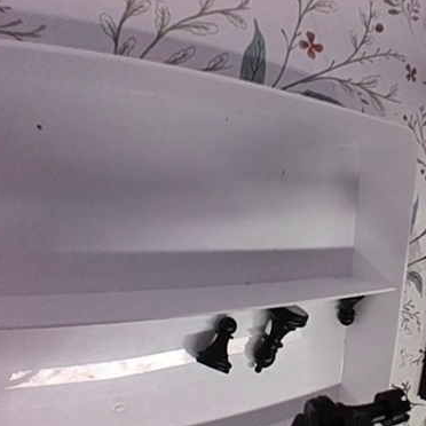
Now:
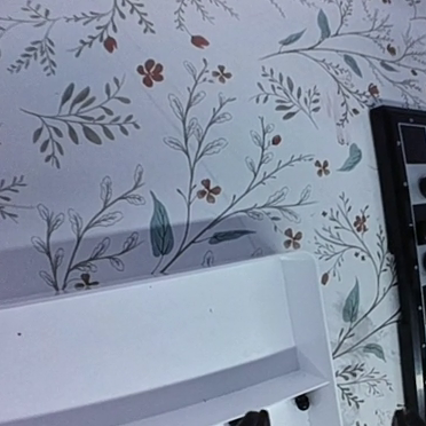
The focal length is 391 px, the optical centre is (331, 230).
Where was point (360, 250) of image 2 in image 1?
[425, 168]
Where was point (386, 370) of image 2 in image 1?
[420, 306]
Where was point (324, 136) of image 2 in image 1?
[417, 46]
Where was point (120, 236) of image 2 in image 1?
[208, 51]
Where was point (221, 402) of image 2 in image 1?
[266, 290]
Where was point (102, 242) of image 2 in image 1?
[185, 49]
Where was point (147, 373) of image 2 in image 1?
[190, 228]
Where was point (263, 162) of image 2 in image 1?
[365, 42]
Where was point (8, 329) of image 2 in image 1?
[26, 116]
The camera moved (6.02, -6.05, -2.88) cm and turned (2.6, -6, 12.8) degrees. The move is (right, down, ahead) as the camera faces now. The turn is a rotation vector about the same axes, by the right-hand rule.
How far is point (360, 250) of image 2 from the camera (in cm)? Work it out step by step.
In image 1: (425, 168)
Lens distortion: small
Corrected for the turn = (425, 168) rotated by (-2.6, 6, -12.8) degrees = (454, 160)
Shift in x = 454 - 360 = 94 px
Pixels from centre = 454 - 331 = 123 px
Depth = (focal length * move right - pixels from centre * move ahead) / shift = (391 * 6.02 - 123 * (-2.88)) / 94 = (2353.82 - (-354.24)) / 94 = 2708.06 / 94 = 28.8 cm
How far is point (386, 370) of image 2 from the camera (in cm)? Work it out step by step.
In image 1: (420, 306)
Lens distortion: too large to triangulate
Depth by eye ~ 28.9 cm
